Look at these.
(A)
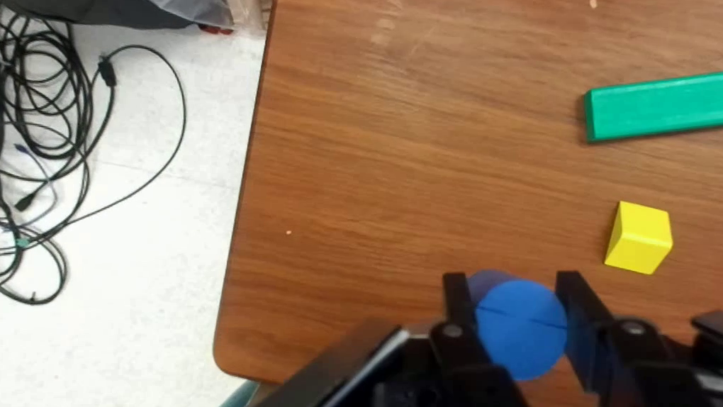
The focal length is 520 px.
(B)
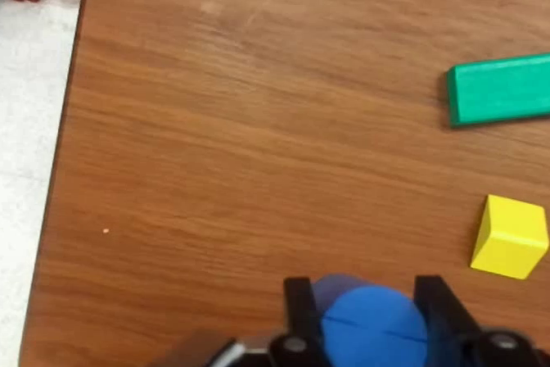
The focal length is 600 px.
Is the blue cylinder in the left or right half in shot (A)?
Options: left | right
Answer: right
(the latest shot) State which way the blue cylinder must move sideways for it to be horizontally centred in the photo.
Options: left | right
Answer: left
